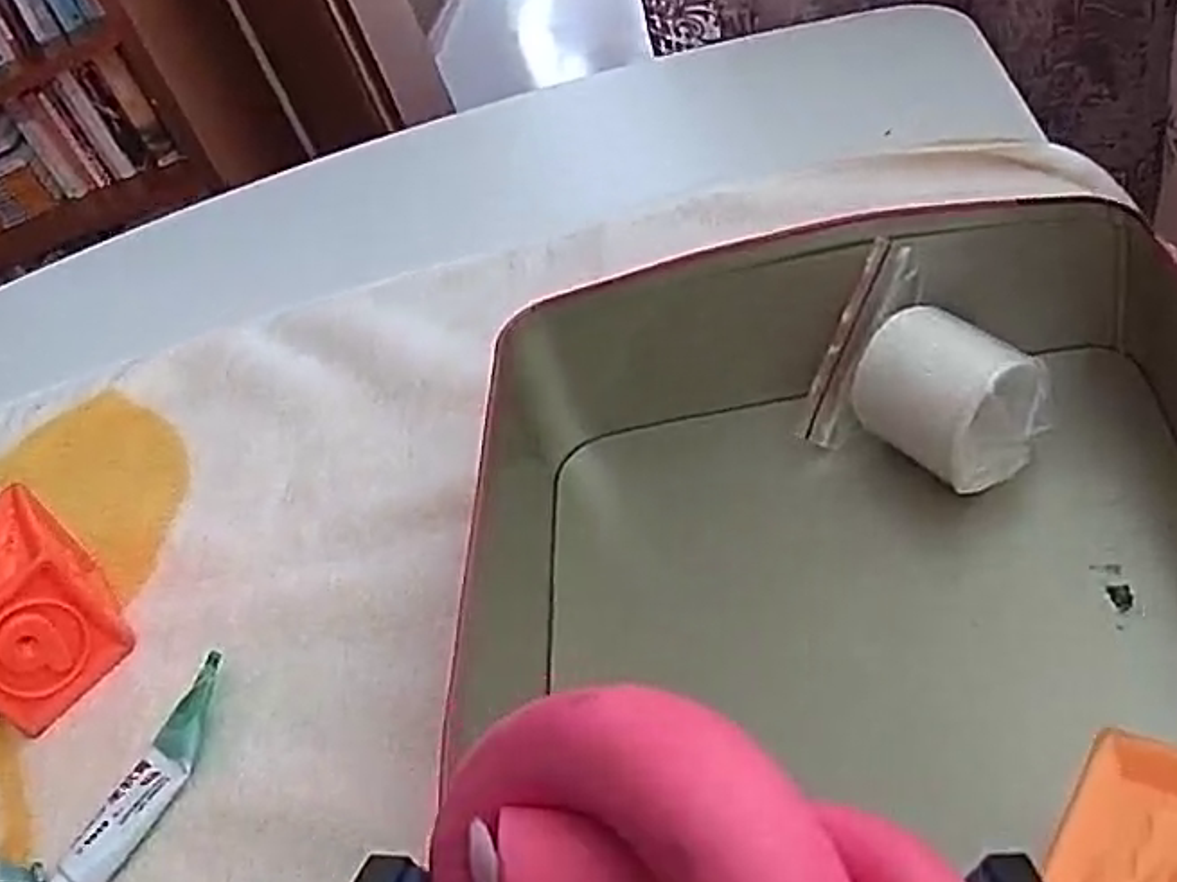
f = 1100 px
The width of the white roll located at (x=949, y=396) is 5.0cm.
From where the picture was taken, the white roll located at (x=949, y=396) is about 26.3cm away.
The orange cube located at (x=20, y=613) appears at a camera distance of 30.1cm.
